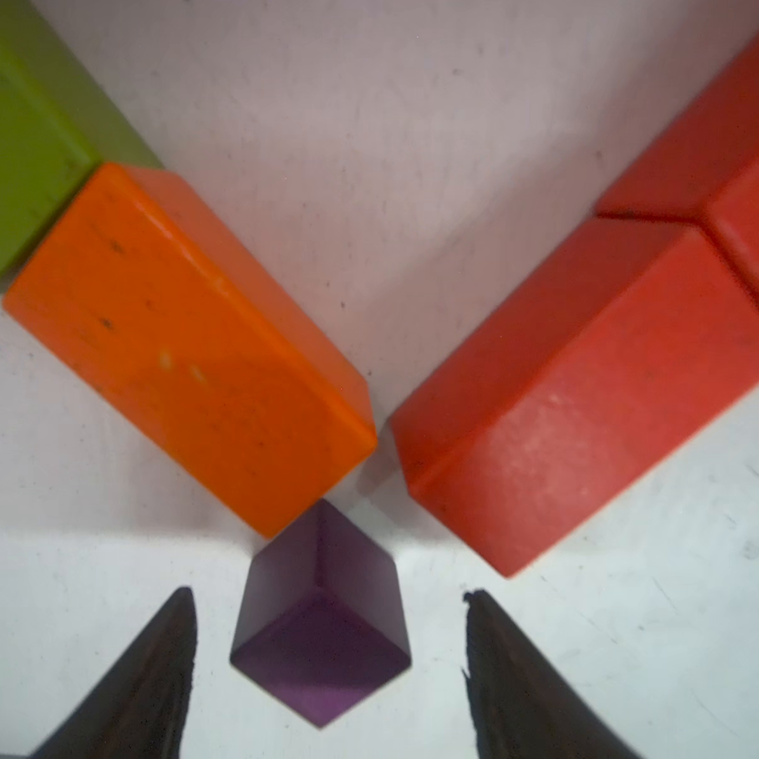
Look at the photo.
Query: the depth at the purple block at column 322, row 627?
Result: 8.6 cm
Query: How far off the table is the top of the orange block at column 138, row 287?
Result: 2.9 cm
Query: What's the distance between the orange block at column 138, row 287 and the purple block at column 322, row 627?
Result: 7.0 cm
